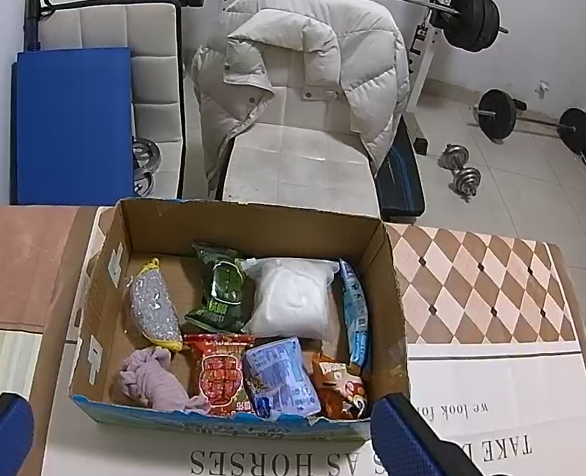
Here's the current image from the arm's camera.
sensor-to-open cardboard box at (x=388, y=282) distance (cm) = 50.3
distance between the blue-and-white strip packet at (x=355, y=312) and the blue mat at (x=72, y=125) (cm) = 79.5
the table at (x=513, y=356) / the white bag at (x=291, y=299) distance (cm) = 37.6
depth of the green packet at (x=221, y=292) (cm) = 49.6
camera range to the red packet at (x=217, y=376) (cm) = 44.6
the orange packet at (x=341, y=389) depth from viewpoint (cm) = 44.9
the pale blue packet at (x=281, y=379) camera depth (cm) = 45.5
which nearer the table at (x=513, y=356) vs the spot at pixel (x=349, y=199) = table at (x=513, y=356)
